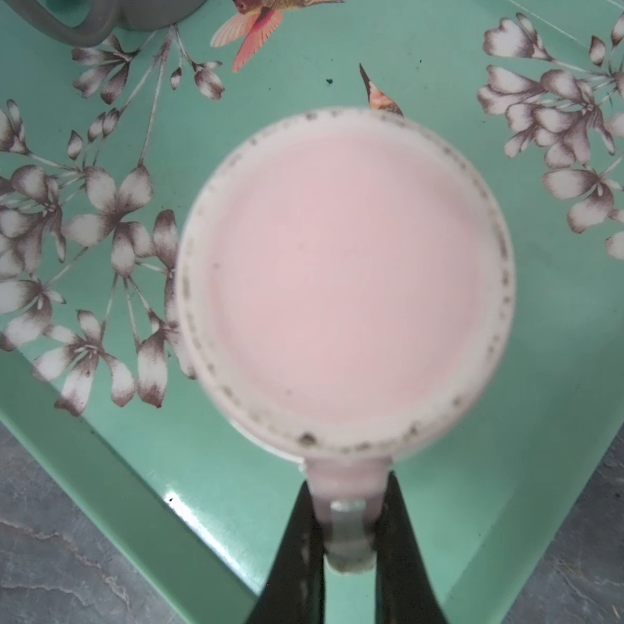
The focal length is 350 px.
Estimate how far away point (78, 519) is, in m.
0.154
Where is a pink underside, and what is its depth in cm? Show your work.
Position in the image: (348, 278)
Edges: (342, 133), (352, 420)
Span in the image = √((352 - 342)² + (420 - 133)²) = 287 px
True span ≈ 4.4 cm
Depth = focal length × true span / span in the image = 350 × 4.4 / 287 = 5.4 cm
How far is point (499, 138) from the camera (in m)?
0.171
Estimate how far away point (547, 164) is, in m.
0.168
